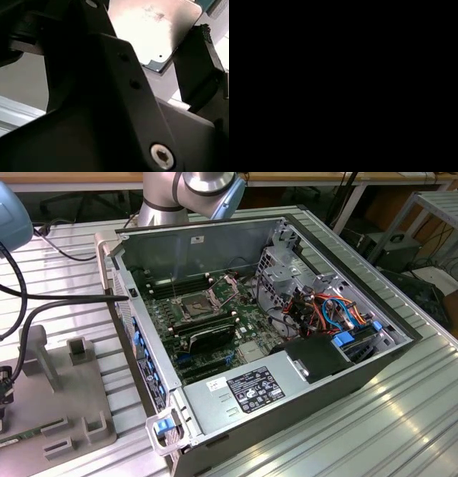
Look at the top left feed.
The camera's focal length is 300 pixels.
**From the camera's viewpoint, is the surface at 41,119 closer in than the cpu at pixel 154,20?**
yep

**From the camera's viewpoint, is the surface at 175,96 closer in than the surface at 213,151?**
nope

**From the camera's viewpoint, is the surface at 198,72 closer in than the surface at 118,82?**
nope

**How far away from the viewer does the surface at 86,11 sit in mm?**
106 mm

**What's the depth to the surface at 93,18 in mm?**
104 mm

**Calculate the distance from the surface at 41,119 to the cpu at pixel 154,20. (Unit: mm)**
93 mm

